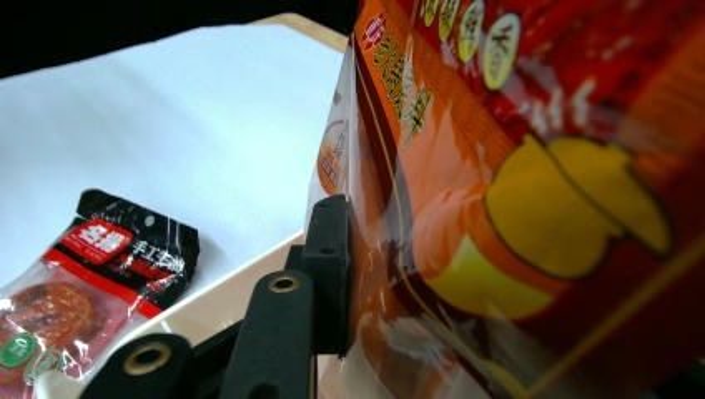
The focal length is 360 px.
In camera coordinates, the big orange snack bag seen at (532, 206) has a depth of 0.04 meters.
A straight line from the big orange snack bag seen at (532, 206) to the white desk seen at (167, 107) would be 0.45 meters long.
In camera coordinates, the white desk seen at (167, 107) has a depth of 0.41 meters.
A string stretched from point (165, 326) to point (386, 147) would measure 0.16 meters.
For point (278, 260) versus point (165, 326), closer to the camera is point (165, 326).
